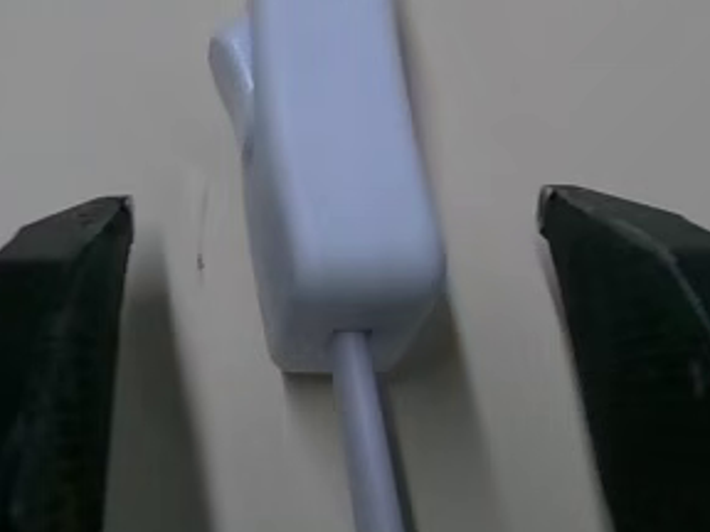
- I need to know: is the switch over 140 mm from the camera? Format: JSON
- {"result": false}
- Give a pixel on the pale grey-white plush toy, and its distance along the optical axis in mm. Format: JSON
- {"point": null, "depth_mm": null}
